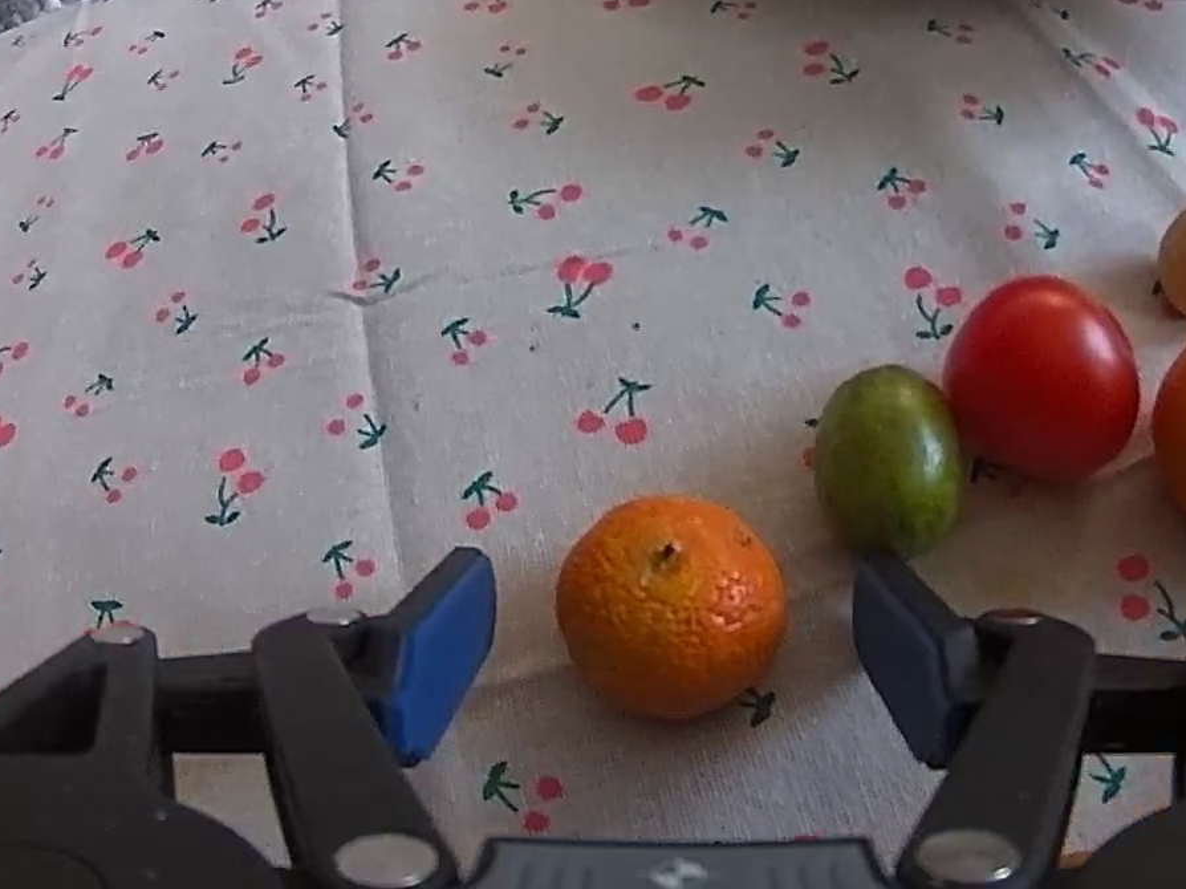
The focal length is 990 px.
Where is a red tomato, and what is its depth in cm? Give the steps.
Position in the image: (1038, 364)
Edge pixels: (1008, 469), (1081, 289)
Size in the image = √((1081 − 1008)² + (469 − 289)²) = 194 px
True size ≈ 3.5 cm
Distance from the camera = focal length × true size ÷ size in the image = 990 × 3.5 ÷ 194 = 17.9 cm
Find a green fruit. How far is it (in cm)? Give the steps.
Position in the image: (890, 473)
Edge pixels: (817, 481), (959, 444)
Size in the image = √((959 − 817)² + (481 − 444)²) = 147 px
True size ≈ 2.6 cm
Distance from the camera = focal length × true size ÷ size in the image = 990 × 2.6 ÷ 147 = 17.5 cm
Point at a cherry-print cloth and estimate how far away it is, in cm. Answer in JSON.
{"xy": [500, 197], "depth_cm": 24.2}
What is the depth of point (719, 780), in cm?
15.4
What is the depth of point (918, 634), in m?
0.110
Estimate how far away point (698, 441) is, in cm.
19.6
